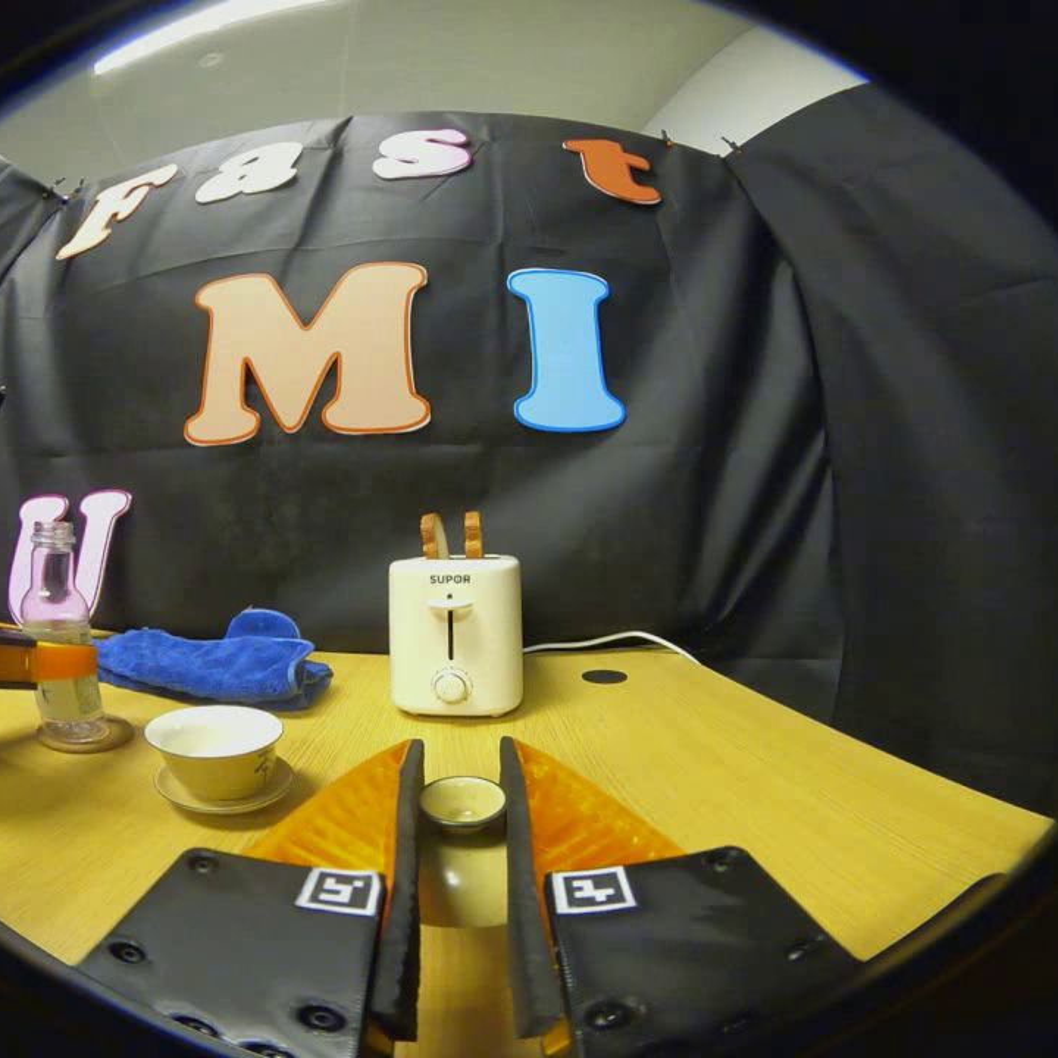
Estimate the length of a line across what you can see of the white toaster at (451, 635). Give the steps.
Physical size ≈ 12.8 cm
Edges: (389, 636), (520, 634)
Apparent size = √((520 - 389)² + (636 - 634)²) = 131 px
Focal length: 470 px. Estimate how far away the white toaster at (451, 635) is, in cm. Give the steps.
Depth = focal length × physical size / apparent size = 470 × 12.8 / 131 = 45.9 cm
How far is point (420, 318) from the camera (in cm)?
66.4
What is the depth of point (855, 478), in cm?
52.2
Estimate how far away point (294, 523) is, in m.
0.698
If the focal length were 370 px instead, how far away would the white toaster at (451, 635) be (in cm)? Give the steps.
Depth = focal length × physical size / apparent size = 370 × 12.8 / 131 = 36.2 cm
